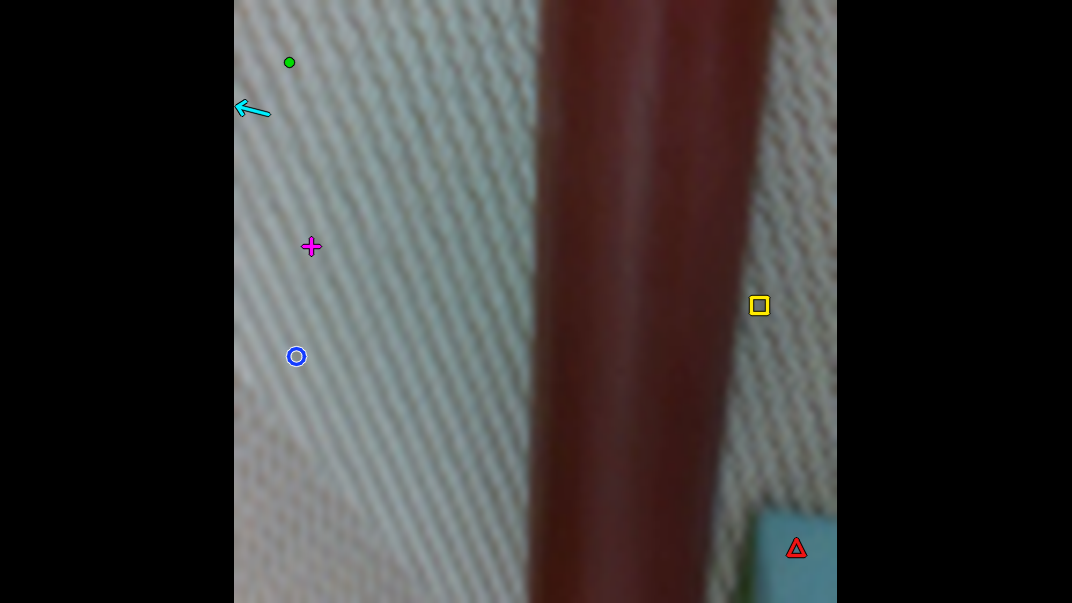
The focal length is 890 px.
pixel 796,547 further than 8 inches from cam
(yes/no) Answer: No.
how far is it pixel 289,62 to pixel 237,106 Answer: Roughly 0.3 inches.
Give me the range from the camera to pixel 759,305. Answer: Roughly 4.3 inches.
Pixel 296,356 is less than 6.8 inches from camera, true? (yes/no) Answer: Yes.
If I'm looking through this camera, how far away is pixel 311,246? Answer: Roughly 4.0 inches.
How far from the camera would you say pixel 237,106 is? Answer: Roughly 3.8 inches.
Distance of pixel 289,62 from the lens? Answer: Roughly 3.7 inches.
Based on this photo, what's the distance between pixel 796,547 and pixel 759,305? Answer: Roughly 1.0 inches.
